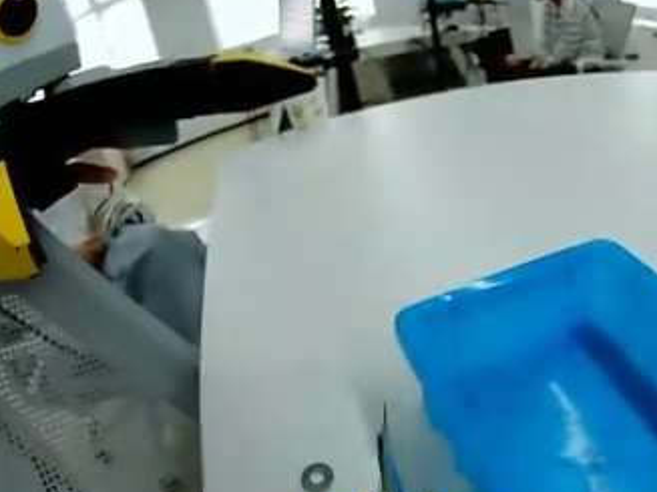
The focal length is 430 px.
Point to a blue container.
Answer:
(625, 424)

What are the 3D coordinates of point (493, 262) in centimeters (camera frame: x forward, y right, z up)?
(27.3, 11.1, -1.0)

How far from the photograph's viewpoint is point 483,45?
2226 millimetres

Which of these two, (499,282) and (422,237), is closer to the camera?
(499,282)

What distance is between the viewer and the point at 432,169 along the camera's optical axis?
0.42 meters

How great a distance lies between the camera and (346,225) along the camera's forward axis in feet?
1.19

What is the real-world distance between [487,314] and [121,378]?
0.20 metres

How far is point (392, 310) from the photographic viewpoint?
0.26 meters

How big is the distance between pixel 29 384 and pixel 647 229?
418 millimetres

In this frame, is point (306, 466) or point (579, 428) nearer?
point (579, 428)

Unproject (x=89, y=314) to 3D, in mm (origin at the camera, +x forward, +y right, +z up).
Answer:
(222, -143, -36)

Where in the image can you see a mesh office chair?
(5, 466)

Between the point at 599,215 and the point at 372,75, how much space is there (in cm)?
258.8

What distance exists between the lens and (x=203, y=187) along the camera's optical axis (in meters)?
2.87

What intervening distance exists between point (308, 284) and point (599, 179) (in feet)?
0.93

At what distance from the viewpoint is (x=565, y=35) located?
161.1 cm

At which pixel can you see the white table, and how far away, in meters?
[585, 183], 0.336 meters

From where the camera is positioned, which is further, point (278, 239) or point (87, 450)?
point (278, 239)

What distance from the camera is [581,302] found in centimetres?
18.7

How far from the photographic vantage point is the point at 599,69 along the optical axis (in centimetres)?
161.0
